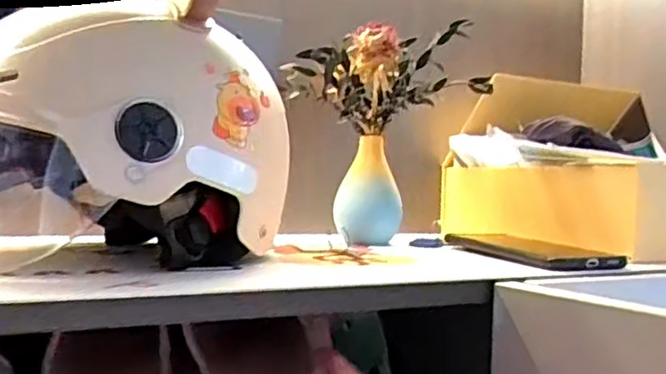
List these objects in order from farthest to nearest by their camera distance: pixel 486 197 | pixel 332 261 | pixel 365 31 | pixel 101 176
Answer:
pixel 486 197 > pixel 365 31 > pixel 332 261 > pixel 101 176

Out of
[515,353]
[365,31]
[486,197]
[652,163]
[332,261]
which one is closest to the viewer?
[515,353]

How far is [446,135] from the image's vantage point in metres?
0.770

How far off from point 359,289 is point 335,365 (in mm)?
68

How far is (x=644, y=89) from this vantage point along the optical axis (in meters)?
0.882

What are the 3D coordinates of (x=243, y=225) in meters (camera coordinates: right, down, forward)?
(-0.060, 0.026, 0.430)

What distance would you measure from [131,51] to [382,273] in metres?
0.233

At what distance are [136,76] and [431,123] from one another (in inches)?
17.88

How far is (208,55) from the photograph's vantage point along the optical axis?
41.9 cm

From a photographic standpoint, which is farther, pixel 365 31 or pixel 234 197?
pixel 365 31

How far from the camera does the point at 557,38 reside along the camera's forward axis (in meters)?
0.936

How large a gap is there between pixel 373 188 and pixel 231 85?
23.2cm

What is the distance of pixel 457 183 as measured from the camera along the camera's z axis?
772 millimetres

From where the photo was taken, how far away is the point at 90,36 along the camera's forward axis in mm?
384

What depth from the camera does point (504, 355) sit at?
0.431m

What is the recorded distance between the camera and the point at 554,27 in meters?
0.938

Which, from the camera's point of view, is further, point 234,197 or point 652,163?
point 652,163

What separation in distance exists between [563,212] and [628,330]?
0.902 feet

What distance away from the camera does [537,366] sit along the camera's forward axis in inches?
16.11

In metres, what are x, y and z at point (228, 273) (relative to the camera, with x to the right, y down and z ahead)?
(-0.071, 0.058, 0.432)

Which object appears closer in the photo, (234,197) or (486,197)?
(234,197)

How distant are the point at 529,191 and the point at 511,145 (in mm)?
71

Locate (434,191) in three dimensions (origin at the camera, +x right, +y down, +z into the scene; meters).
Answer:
(0.126, 0.006, 0.799)
